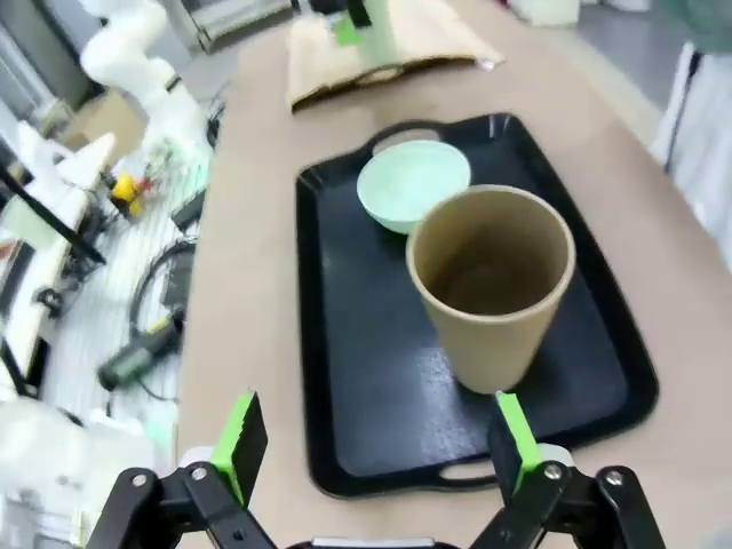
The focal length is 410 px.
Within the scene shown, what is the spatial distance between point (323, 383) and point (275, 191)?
28.9 cm

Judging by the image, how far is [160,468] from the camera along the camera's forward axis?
0.49 metres

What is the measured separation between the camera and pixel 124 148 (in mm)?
2498

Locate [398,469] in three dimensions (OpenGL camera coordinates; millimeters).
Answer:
(24, -145, -309)

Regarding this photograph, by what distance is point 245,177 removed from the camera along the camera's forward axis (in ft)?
1.87

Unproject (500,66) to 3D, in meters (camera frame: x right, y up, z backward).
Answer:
(0.208, 0.348, -0.566)

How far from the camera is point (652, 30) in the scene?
1.92 m

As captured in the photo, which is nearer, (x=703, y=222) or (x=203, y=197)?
(x=703, y=222)

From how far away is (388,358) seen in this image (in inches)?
14.33

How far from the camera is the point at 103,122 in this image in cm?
228.5

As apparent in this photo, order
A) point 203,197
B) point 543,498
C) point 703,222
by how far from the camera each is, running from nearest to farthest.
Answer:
point 543,498 < point 703,222 < point 203,197

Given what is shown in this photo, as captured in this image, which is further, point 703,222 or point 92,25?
point 92,25

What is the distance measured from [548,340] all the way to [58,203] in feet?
4.10

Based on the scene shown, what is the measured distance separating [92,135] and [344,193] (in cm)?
266.2

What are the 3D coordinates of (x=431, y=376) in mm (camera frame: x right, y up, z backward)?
(54, -76, -344)

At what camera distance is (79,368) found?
2.164 ft

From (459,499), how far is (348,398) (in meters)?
0.13

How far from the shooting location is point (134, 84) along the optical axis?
2.365ft

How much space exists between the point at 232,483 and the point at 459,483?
0.693 feet

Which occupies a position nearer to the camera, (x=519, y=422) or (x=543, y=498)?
(x=543, y=498)

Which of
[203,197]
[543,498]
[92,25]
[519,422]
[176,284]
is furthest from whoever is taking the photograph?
[92,25]

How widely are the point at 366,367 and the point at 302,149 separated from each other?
0.35m

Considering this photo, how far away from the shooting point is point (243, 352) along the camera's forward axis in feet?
1.35
